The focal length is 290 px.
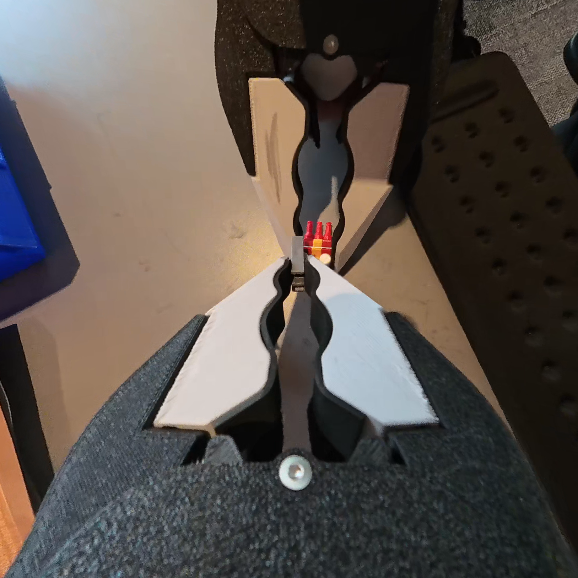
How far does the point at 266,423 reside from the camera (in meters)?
0.07

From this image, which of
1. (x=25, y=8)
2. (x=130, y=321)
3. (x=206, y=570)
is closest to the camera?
(x=206, y=570)

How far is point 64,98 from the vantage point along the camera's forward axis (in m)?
0.23

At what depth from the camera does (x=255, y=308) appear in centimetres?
9.8

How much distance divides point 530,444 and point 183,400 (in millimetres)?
209

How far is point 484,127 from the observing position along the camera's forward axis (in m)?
0.18

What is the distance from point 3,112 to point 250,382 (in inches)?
12.48

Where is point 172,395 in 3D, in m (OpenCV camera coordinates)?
(-0.028, 0.026, 0.071)

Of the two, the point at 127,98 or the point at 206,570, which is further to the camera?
the point at 127,98

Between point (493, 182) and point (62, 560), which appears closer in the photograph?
point (62, 560)

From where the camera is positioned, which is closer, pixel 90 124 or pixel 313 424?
pixel 313 424

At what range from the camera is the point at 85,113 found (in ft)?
0.76

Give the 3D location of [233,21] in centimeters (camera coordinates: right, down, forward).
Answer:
(-2.1, -10.3, 11.2)

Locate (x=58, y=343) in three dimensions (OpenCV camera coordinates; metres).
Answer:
(-0.171, 0.042, 0.222)

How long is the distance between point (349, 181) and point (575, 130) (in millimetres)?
339

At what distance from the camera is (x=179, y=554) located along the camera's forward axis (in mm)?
43

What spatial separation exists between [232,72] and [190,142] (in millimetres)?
111

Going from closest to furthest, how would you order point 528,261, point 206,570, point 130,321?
point 206,570
point 528,261
point 130,321

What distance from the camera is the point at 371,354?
79 millimetres

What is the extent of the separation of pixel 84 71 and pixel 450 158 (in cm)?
28.1

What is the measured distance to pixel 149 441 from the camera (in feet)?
0.20

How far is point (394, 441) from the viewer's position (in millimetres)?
59

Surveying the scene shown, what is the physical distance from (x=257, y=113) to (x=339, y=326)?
0.337 feet
